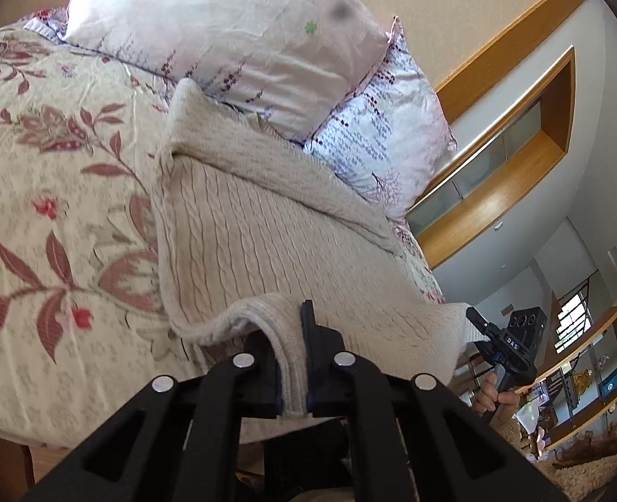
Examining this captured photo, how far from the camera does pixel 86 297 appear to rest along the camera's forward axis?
0.10m

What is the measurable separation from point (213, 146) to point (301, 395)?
253mm

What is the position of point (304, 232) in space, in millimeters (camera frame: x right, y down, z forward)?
(-5, -22, 302)

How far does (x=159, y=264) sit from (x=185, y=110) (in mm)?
201

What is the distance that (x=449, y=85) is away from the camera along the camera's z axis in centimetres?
59.0

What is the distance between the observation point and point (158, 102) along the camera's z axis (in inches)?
9.69

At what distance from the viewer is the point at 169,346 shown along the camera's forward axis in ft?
0.41

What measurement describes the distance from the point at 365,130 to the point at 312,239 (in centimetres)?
34.6

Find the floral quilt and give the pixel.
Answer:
(39, 222)

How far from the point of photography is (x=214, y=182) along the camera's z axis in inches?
9.03

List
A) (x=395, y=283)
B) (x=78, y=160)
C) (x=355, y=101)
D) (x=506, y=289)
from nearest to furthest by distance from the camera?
(x=78, y=160) < (x=395, y=283) < (x=355, y=101) < (x=506, y=289)

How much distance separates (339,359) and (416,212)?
1.93 m

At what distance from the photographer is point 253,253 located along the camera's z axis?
0.22 m

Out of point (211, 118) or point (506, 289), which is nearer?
point (211, 118)

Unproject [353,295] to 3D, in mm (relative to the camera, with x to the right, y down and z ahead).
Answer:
(52, 50, 296)

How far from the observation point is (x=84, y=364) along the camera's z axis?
82mm

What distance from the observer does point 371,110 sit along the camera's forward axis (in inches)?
19.90

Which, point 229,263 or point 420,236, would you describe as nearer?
point 229,263
